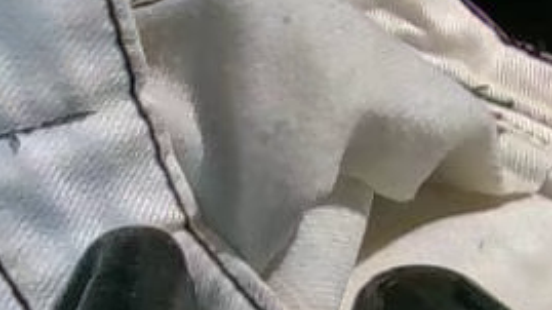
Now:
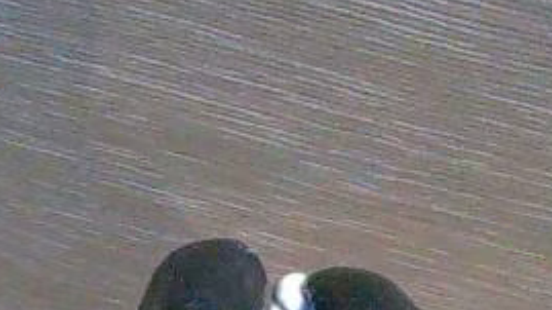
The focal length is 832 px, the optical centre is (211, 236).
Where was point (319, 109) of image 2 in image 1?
out of view
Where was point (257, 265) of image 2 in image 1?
on the gripper
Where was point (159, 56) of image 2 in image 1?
out of view
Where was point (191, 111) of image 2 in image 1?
out of view
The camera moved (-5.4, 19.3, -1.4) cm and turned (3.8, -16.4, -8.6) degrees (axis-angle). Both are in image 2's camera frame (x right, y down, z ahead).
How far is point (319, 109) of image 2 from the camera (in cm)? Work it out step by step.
Same point in image 1: out of view, so can't triangulate
Depth ≈ 19.5 cm
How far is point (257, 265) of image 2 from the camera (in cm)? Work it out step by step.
Same point in image 1: it moves with the camera, so can't triangulate
Depth ≈ 8.9 cm
